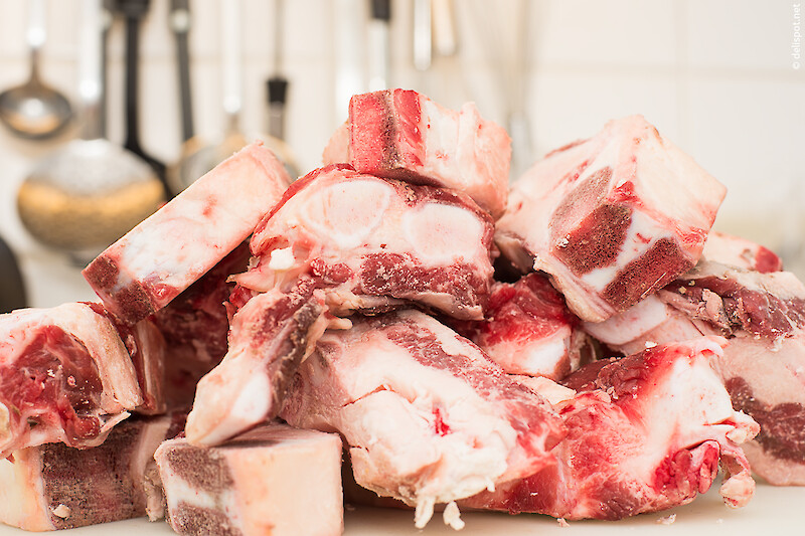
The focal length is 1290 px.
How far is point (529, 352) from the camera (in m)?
0.569
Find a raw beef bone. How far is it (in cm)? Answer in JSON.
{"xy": [638, 440], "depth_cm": 53.9}
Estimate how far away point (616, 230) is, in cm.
54.8
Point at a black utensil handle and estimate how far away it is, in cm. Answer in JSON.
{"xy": [132, 85], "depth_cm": 109.0}
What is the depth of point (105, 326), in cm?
55.6
